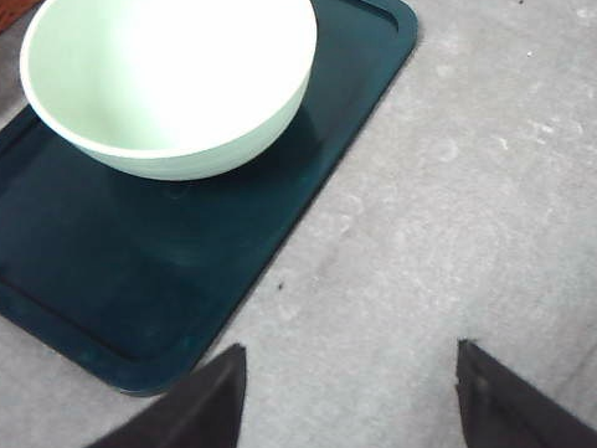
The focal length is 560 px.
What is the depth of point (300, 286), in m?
0.27
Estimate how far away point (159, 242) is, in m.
0.28
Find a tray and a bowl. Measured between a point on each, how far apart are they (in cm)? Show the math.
Tray: pixel (129, 264), depth ≈ 27.0 cm
Bowl: pixel (168, 55), depth ≈ 31.4 cm
Difference in the image plane ≈ 11.4 cm
Depth difference = 31.4 − 27.0 = 4.4 cm
Total distance = √(difference in the image plane² + depth difference²) = √(11.4² + 4.4²) = 12.2 cm
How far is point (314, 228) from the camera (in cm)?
28.5
